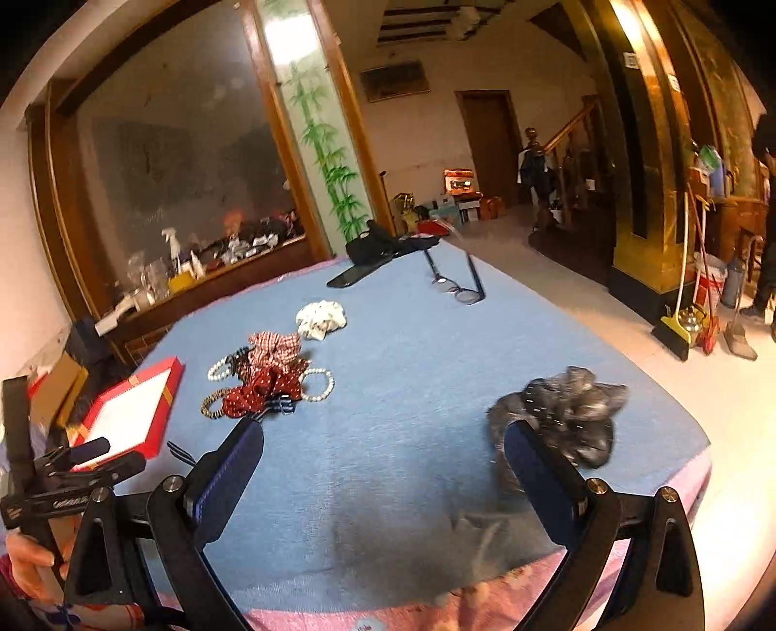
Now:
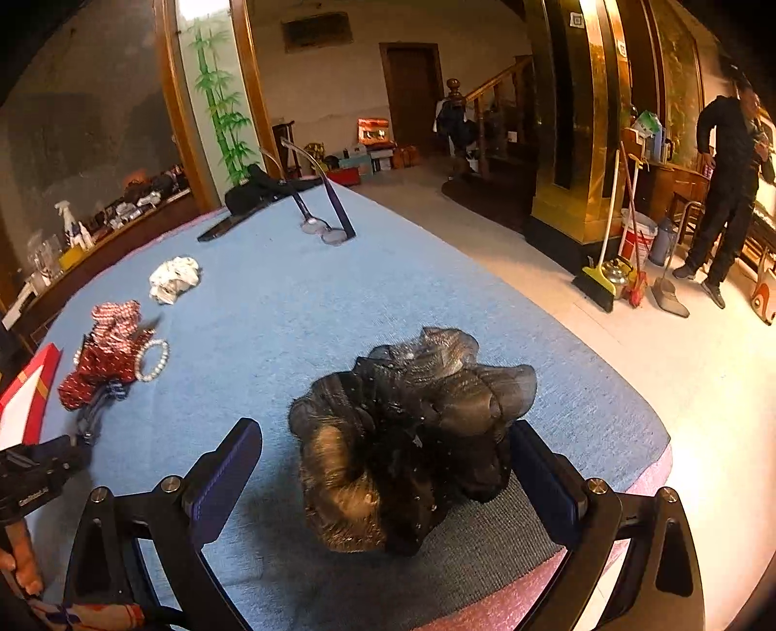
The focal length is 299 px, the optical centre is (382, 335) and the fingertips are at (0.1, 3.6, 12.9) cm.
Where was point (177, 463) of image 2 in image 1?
[367, 465]
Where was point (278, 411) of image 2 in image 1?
[454, 424]
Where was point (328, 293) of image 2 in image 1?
[475, 343]
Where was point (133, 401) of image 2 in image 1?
[302, 415]
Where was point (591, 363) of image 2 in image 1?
[663, 399]
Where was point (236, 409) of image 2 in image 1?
[416, 424]
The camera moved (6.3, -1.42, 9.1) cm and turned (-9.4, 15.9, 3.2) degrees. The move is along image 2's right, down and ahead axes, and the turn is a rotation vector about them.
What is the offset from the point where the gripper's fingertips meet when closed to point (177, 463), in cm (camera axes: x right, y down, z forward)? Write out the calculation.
In image 1: (367, 465)
Lens distortion: too large to triangulate
Depth: about 16.4 cm
Right of the camera: about -14.9 cm
Down from the camera: about 9.2 cm
From the fingertips = (right, down, depth) - fingertips = (-14.9, 9.2, 16.4) - (0.1, 3.6, 12.9) = (-15.0, 5.6, 3.5) cm
If I closed now, would that point be between the fingertips? no
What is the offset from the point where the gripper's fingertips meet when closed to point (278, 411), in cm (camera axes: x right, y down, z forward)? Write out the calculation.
In image 1: (454, 424)
Lens distortion: too large to triangulate
Depth: about 19.2 cm
Right of the camera: about -7.2 cm
Down from the camera: about 5.2 cm
From the fingertips = (right, down, depth) - fingertips = (-7.2, 5.2, 19.2) - (0.1, 3.6, 12.9) = (-7.3, 1.6, 6.3) cm
If I closed now, would that point be between the fingertips? no
